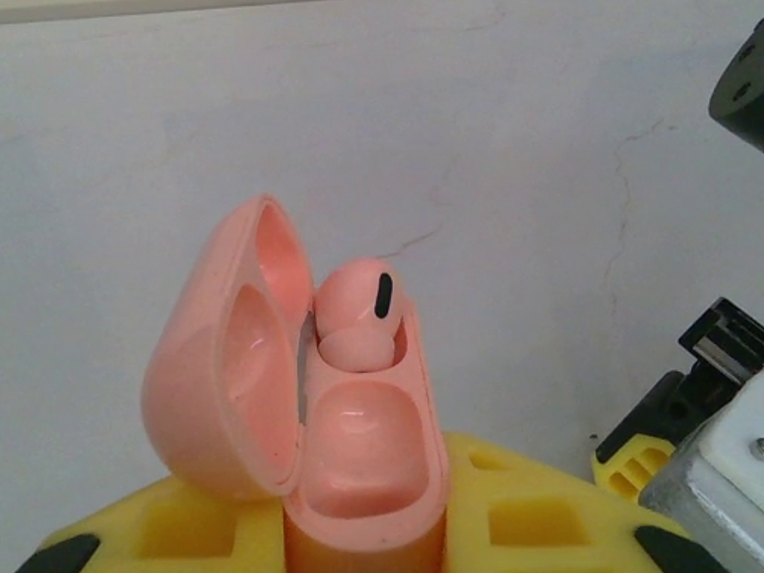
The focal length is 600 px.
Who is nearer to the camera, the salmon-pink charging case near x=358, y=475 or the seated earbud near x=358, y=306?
the salmon-pink charging case

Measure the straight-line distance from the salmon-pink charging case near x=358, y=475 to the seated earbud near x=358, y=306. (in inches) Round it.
1 inch

